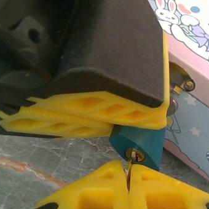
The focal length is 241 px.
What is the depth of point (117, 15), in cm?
6.7
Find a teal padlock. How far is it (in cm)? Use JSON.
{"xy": [137, 144], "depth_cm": 9.0}
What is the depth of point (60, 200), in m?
0.065
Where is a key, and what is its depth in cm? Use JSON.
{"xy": [128, 169], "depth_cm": 8.5}
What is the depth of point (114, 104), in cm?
6.7
